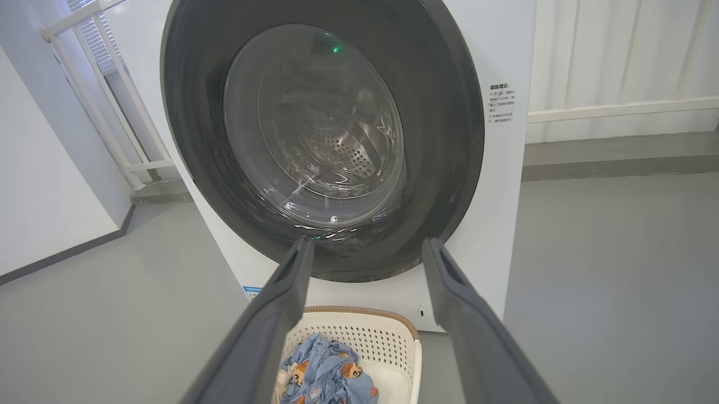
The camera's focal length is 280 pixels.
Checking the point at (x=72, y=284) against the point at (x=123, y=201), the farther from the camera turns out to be the point at (x=123, y=201).
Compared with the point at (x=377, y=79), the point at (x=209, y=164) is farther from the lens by 10 centimeters.
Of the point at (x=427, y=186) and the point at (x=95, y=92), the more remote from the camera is the point at (x=95, y=92).
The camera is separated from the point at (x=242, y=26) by 33 centimeters.
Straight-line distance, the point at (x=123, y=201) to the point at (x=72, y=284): 57 centimeters.
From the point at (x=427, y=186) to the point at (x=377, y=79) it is 15 centimeters.
